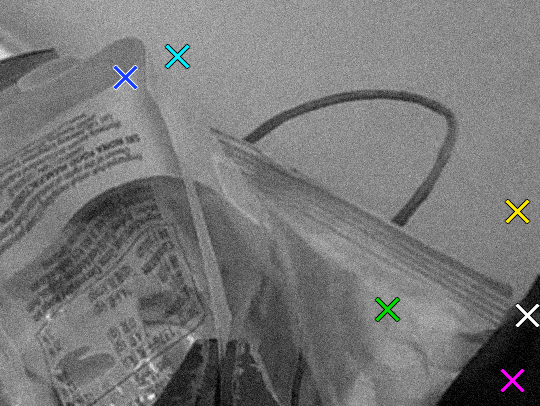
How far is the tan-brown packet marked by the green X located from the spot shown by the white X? 0.049 m
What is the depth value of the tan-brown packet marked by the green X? 0.249 m
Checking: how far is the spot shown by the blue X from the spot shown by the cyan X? 0.522 m
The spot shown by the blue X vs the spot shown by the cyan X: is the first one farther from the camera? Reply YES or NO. NO
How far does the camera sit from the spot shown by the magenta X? 0.232 m
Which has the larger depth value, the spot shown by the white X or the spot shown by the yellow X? the spot shown by the yellow X
